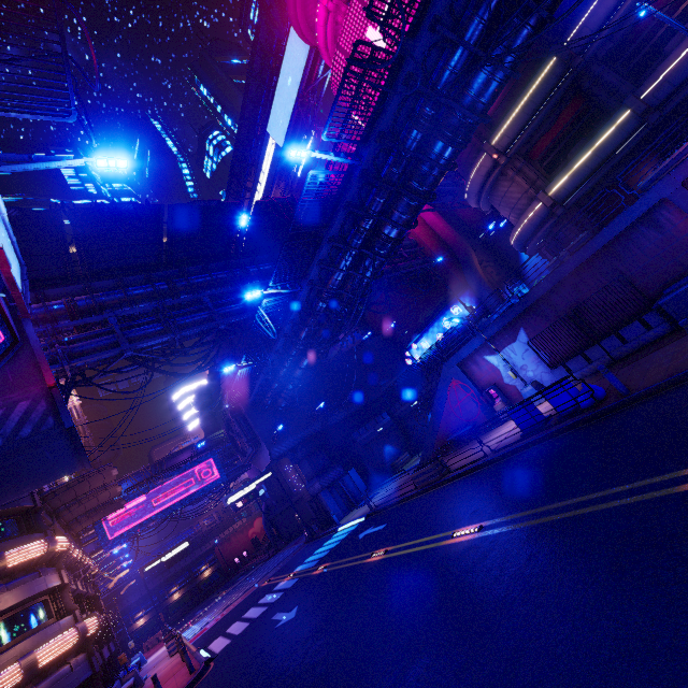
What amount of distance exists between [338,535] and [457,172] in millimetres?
28119

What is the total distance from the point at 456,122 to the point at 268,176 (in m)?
41.4

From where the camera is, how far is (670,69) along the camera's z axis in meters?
15.0

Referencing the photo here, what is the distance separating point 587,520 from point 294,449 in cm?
2718

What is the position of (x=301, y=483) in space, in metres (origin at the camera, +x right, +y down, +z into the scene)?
(-5.98, 19.60, 48.44)

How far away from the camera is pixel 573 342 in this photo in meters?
16.5

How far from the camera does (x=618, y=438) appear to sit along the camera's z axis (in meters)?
8.58

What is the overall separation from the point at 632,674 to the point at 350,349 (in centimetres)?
3606

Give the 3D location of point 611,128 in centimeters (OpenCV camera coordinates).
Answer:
(1314, -1060, 1692)

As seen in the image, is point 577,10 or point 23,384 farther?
point 577,10

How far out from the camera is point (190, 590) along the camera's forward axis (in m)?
55.5

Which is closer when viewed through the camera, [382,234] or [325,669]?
[325,669]

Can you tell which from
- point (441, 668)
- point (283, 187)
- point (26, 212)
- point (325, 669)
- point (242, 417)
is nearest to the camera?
point (441, 668)

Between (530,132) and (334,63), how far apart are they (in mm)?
16152

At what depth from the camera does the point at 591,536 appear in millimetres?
5867

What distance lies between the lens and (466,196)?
24.7 m

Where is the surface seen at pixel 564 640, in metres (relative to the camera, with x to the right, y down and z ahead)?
(2.83, 3.79, 4.40)

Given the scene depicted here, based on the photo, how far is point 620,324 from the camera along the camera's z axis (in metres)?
14.6

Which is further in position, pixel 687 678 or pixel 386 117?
pixel 386 117

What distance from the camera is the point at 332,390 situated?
36.0 metres

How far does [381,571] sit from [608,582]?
817 cm

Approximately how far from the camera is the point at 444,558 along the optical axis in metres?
8.99

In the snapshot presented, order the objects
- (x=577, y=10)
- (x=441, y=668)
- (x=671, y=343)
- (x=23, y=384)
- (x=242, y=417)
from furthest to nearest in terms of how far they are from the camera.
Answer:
1. (x=242, y=417)
2. (x=577, y=10)
3. (x=671, y=343)
4. (x=23, y=384)
5. (x=441, y=668)
